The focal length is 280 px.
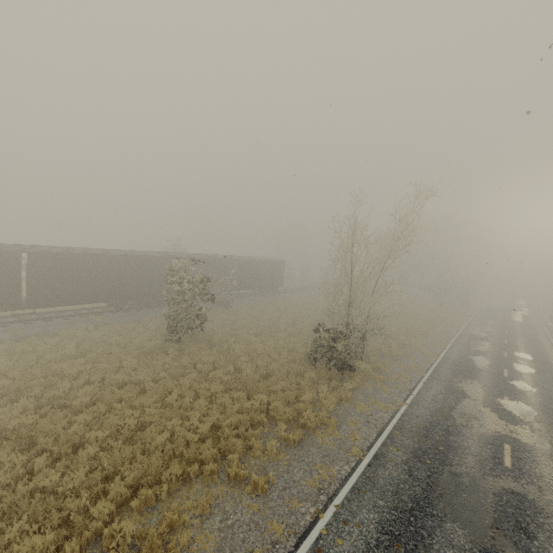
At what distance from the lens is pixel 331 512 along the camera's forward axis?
7160mm

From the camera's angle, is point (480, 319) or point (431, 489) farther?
point (480, 319)

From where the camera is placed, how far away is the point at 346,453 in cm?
959

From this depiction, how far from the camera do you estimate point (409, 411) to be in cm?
1228

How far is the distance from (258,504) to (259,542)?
0.96 metres

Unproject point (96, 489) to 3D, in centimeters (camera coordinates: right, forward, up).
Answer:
(-482, 739, -570)

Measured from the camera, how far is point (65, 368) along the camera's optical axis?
510 inches

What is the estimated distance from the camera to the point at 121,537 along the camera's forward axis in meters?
6.20

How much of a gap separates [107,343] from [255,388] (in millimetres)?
10469

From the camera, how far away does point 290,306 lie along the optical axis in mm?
33438

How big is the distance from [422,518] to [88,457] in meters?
9.42

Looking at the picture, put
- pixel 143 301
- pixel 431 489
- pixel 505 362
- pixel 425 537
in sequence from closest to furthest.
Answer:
pixel 425 537 < pixel 431 489 < pixel 505 362 < pixel 143 301

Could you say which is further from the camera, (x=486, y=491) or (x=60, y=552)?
(x=486, y=491)

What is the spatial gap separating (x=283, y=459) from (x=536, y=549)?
6.45 m

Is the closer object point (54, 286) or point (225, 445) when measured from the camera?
point (225, 445)

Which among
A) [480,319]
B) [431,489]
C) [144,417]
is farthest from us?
[480,319]

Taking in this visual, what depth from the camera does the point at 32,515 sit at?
646 centimetres

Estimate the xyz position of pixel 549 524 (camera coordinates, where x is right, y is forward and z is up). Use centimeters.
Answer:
(716, 726, -652)

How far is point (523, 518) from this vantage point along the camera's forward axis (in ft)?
24.2

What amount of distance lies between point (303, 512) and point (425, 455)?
4940mm
